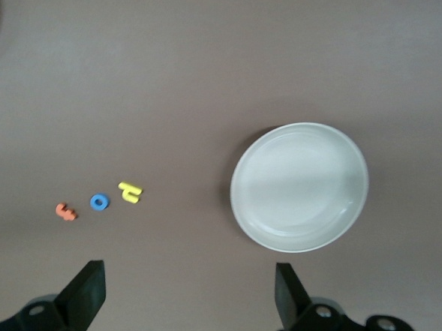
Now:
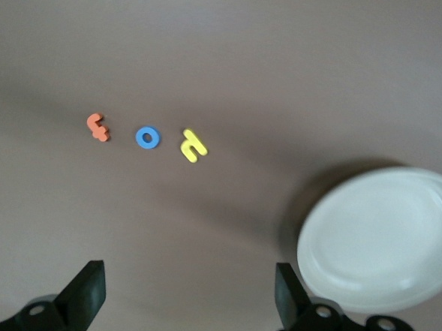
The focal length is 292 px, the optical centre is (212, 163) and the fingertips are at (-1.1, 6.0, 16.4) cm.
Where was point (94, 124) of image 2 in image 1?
[61, 212]
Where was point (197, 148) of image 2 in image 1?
[134, 191]
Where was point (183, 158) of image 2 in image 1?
[129, 203]
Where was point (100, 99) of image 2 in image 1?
[58, 193]
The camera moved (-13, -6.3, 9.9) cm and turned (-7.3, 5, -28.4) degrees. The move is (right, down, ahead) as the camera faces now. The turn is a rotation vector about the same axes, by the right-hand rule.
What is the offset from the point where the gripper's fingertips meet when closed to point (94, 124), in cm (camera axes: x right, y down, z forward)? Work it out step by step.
In image 1: (61, 212)
Lens distortion: small
Corrected for the turn = (61, 212) rotated by (7.3, -5, 28.4) degrees = (31, 89)
Disparity in x = 31 - 94 = -63 px
Pixels from centre = 31 - 212 = -181 px
Depth = (focal length * move right - pixels from centre * move ahead) / disparity = (292 * (-13) - (-181) * 9.9) / (-63) = (-3796 - (-1791.9)) / (-63) = -2004.1 / (-63) = 31.8 cm
Right of the camera = (x - centre x) * depth / focal length = (94 - 212) * 31.8 / 292 = -12.9 cm
Down from the camera = (y - centre y) * depth / focal length = (124 - 163) * 31.8 / 292 = -4.2 cm
Offset = (right, down, depth) - fingertips = (-12.9, -4.2, 31.8) - (-1.1, 6.0, 16.4) = (-11.8, -10.2, 15.4) cm
Between the fingers? no
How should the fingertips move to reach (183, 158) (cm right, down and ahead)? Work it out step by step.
In image 1: (129, 203)
Lens distortion: small
Corrected for the turn = (129, 203) rotated by (7.3, -5, 28.4) degrees = (101, 116)
Disparity in x = 101 - 183 = -82 px
Pixels from centre = 101 - 212 = -111 px
Depth = (focal length * move right - pixels from centre * move ahead) / disparity = (292 * (-13) - (-111) * 9.9) / (-82) = (-3796 - (-1098.9)) / (-82) = -2697.1 / (-82) = 32.9 cm
Right of the camera = (x - centre x) * depth / focal length = (183 - 212) * 32.9 / 292 = -3.3 cm
Down from the camera = (y - centre y) * depth / focal length = (158 - 163) * 32.9 / 292 = -0.6 cm
Offset = (right, down, depth) - fingertips = (-3.3, -0.6, 32.9) - (-1.1, 6.0, 16.4) = (-2.2, -6.6, 16.5) cm
Between the fingers? no
